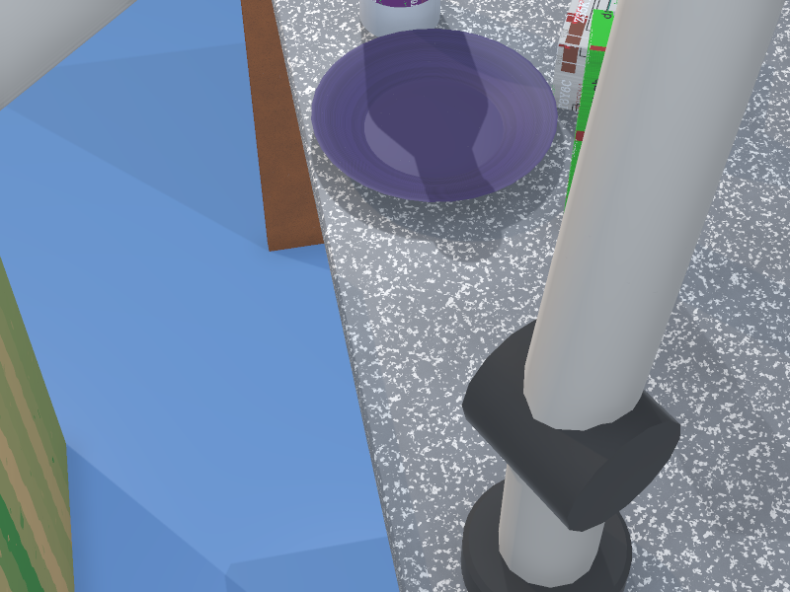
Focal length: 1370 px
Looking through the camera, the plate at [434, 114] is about 1.2 meters away.
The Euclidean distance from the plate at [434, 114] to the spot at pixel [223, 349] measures 0.9 meters.
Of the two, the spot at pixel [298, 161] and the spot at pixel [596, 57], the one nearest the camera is the spot at pixel [596, 57].
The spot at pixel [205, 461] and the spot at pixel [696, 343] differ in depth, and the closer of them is the spot at pixel [696, 343].
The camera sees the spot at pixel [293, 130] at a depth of 2.0 meters.
